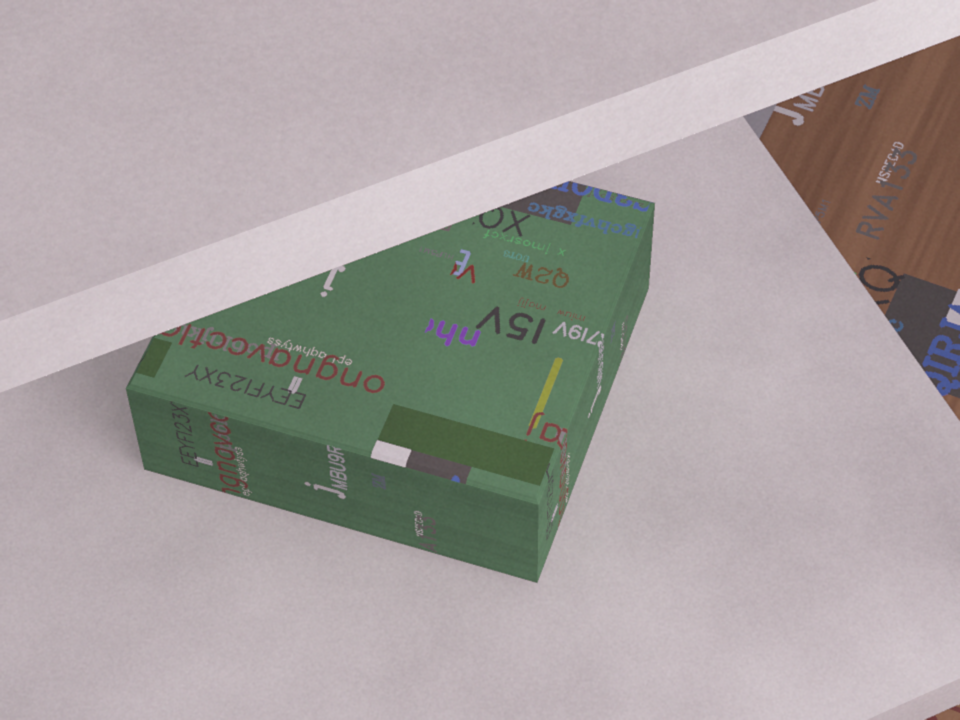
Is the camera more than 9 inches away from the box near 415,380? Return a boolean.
true

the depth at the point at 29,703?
17 inches

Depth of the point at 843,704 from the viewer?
17 inches

